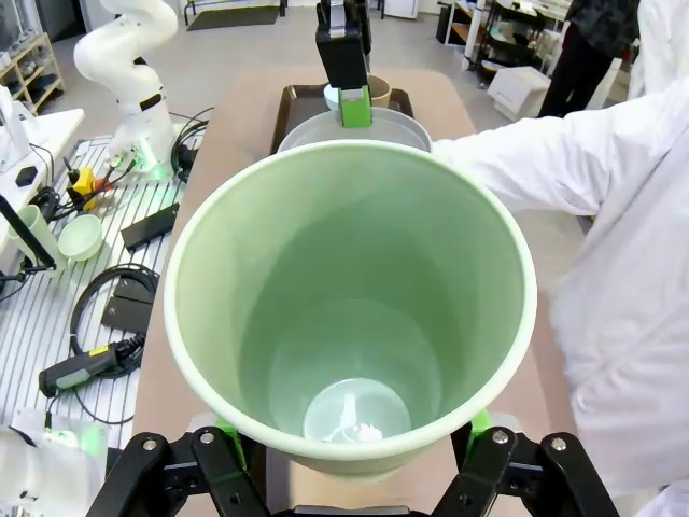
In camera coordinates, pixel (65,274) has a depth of 71 cm.
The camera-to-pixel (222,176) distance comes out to 68 cm.
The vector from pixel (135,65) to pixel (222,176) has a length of 37 cm.
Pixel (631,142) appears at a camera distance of 35 cm.
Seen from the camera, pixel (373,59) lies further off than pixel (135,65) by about 212 cm.
